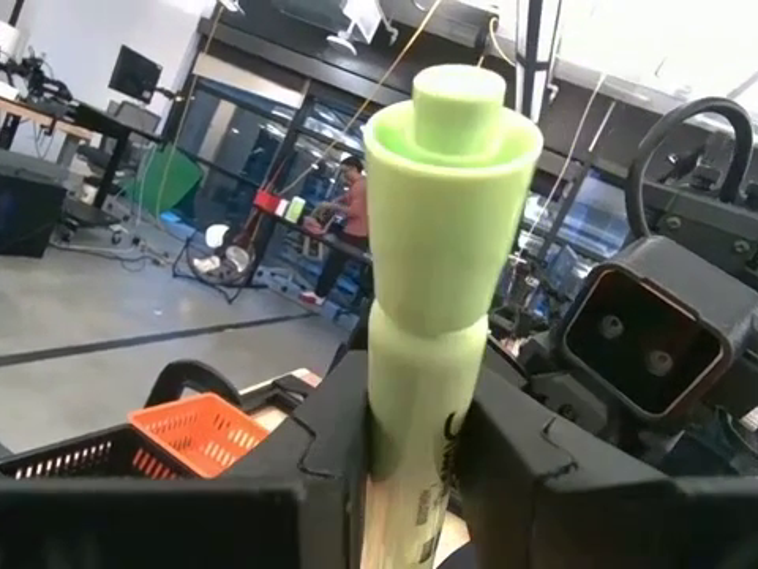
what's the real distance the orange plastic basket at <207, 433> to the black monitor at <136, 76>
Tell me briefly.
approx 395.2 centimetres
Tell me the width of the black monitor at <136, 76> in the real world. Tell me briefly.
Roughly 33.6 centimetres.
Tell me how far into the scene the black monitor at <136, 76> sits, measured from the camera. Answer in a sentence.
It's 372.4 centimetres away.
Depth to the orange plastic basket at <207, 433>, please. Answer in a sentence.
It's roughly 49.1 centimetres from the lens.
